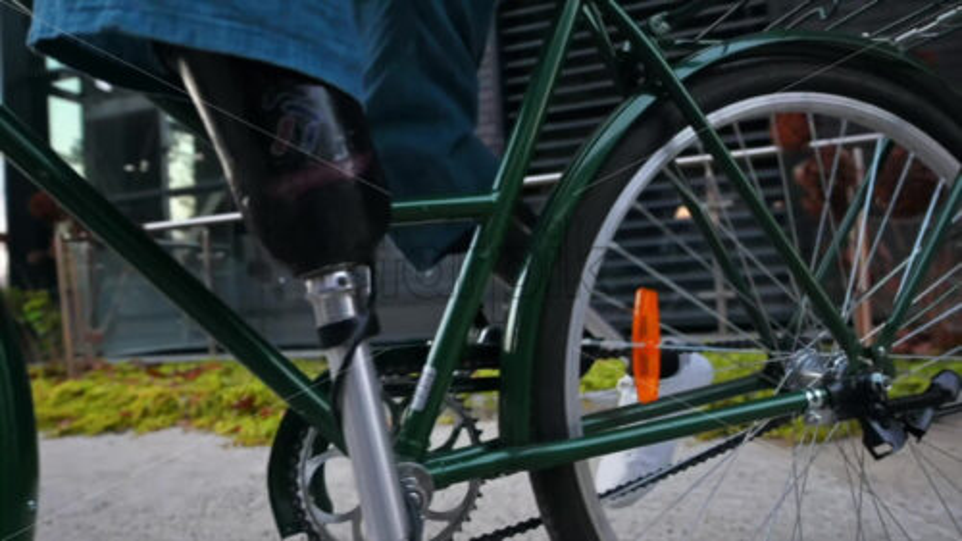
further back: the prosthetic leg near (310, 233) or the bicycle chain ... bicycle chain
measured depth of point (466, 99) (cm) ... 158
sensor-to-point (254, 187) distance (cm) ... 106
